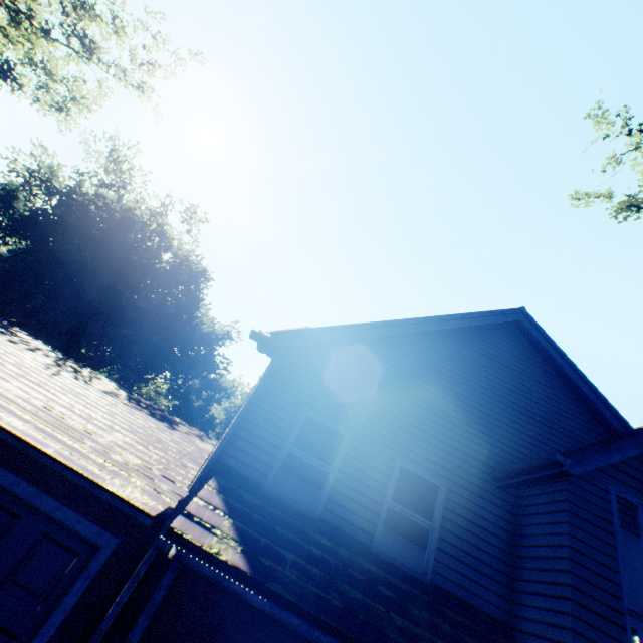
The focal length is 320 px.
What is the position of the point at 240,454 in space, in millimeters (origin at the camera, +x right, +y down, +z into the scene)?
(-1417, 2332, 5633)

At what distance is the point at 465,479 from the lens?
6238 millimetres

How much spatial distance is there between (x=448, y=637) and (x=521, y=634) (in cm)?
151

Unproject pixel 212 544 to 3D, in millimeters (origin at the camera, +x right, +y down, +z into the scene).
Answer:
(-1327, 2709, 3914)

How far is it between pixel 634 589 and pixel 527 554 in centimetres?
519

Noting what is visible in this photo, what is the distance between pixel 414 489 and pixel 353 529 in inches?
397

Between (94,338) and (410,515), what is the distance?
3532 cm

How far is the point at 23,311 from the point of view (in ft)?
96.5

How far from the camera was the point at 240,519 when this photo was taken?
450 cm

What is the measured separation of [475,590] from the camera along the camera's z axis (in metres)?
5.24

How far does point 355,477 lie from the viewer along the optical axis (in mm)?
5824

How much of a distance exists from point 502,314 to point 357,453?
5476 mm

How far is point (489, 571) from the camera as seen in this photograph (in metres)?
5.44

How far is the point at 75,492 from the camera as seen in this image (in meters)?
4.84

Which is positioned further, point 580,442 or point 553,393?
point 553,393

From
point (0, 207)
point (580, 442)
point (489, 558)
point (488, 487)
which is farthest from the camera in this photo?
point (0, 207)

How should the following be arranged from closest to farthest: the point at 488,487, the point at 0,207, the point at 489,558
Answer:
the point at 489,558 → the point at 488,487 → the point at 0,207

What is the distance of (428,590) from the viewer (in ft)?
16.4

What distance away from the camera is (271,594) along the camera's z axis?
12.3 ft

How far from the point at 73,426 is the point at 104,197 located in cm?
3077

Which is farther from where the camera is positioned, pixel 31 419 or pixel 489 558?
pixel 489 558

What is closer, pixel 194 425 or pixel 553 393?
pixel 553 393

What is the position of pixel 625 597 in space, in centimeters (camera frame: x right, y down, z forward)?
(434, 394, 459)
